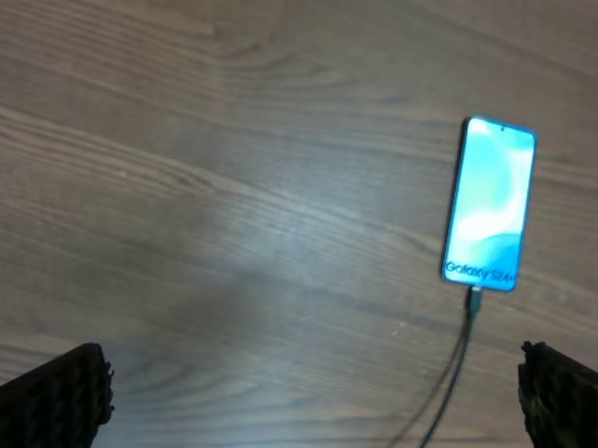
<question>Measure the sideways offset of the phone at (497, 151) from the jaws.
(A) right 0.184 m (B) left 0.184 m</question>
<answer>A</answer>
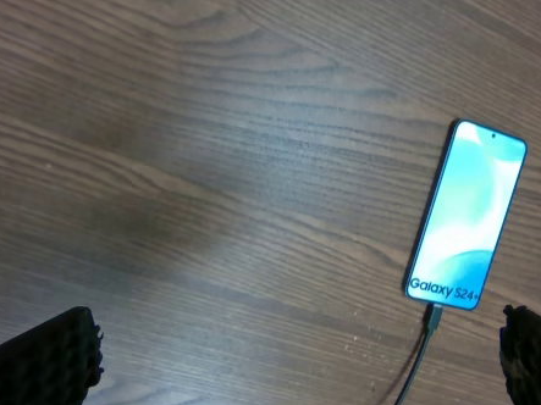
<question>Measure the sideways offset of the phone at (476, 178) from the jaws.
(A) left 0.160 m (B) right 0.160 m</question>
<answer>B</answer>
